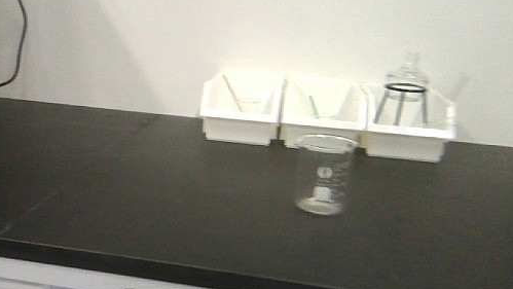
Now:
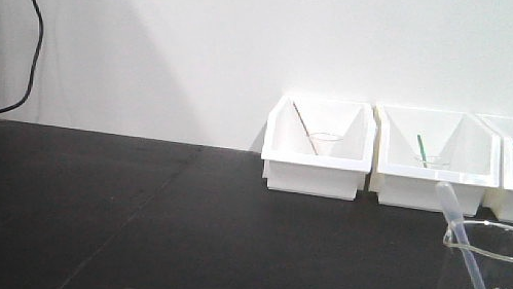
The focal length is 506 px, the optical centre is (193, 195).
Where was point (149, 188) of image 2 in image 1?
[116, 139]
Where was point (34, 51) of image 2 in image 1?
[20, 39]
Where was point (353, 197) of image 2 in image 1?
[268, 144]
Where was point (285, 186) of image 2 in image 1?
[219, 137]
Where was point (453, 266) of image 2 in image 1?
[301, 158]
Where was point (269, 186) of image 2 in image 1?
[208, 138]
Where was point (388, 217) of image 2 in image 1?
[290, 155]
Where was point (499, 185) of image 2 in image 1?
[364, 129]
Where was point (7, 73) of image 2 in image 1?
out of view
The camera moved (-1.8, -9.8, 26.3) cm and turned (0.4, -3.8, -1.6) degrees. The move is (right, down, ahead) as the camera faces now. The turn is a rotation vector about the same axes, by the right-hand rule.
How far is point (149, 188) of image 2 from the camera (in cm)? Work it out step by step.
Same point in image 1: (116, 139)
Lens distortion: small
Without the rotation = (116, 139) rotated by (-0.4, 3.8, 1.6) degrees = (152, 141)
Disparity in y = 141 - 188 = -47 px
Pixels from centre = 141 - 195 = -54 px
Depth = (focal length * move down - pixels from centre * move ahead) / disparity = (506 * (-9.8) - (-54) * 26.3) / (-47) = (-4958.8 - (-1420.2)) / (-47) = -3538.6 / (-47) = 75.3 cm
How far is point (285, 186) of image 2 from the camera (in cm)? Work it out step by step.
Same point in image 1: (219, 137)
Lens distortion: small
Without the rotation = (219, 137) rotated by (-0.4, 3.8, 1.6) degrees = (254, 141)
Disparity in y = 141 - 186 = -45 px
Pixels from centre = 141 - 195 = -54 px
Depth = (focal length * move down - pixels from centre * move ahead) / disparity = (506 * (-9.8) - (-54) * 26.3) / (-45) = (-4958.8 - (-1420.2)) / (-45) = -3538.6 / (-45) = 78.6 cm
